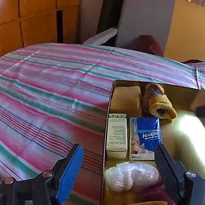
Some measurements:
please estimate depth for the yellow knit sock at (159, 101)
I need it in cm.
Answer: Approximately 23.9 cm.
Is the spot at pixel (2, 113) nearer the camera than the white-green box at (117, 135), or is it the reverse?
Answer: The white-green box at (117, 135).
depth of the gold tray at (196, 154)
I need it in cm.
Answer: Approximately 20.1 cm.
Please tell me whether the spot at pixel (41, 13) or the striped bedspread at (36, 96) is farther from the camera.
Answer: The spot at pixel (41, 13).
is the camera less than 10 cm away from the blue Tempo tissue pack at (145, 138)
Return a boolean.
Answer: False
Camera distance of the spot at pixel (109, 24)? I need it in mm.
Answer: Approximately 996 mm.
